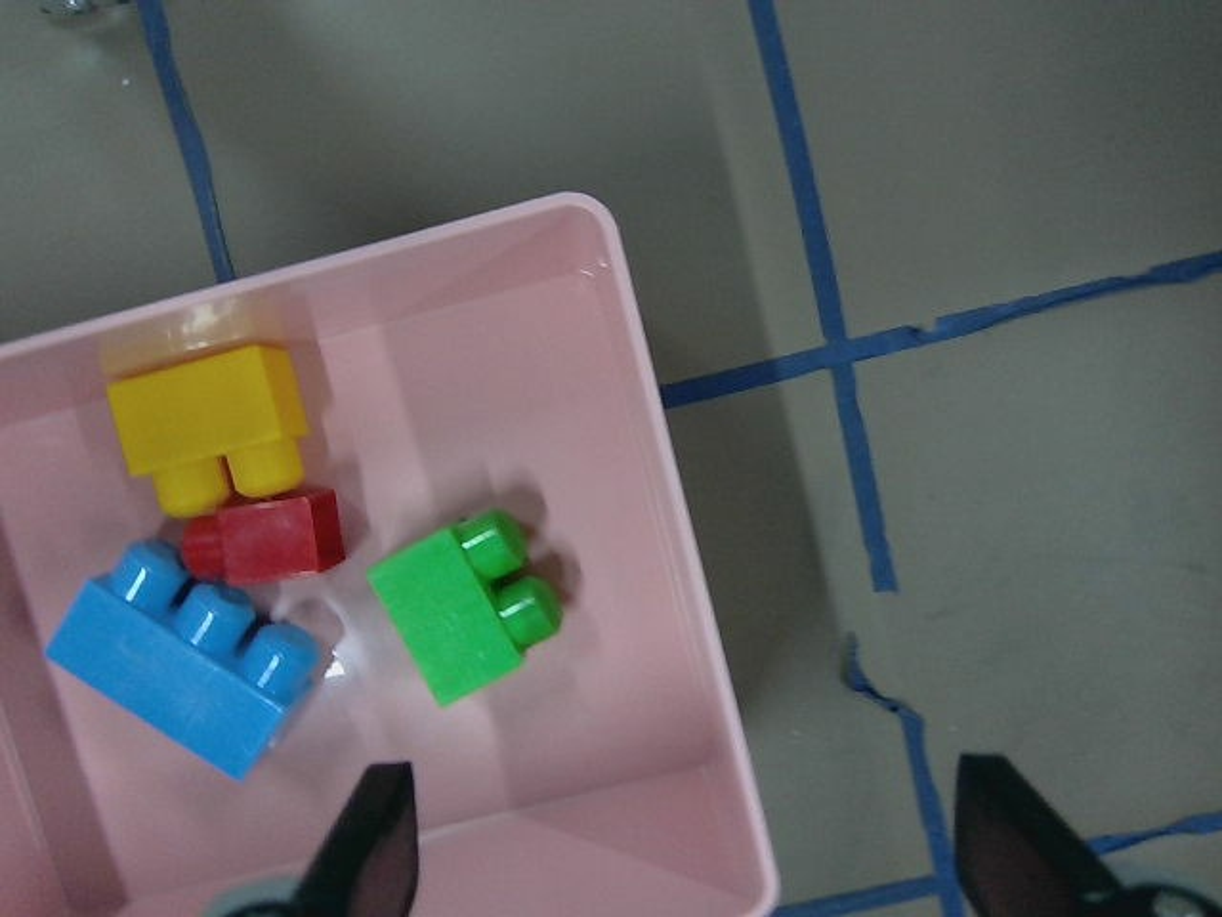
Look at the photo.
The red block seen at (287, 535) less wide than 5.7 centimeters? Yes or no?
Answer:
yes
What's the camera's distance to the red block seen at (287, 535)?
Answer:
Close to 35.3 centimeters.
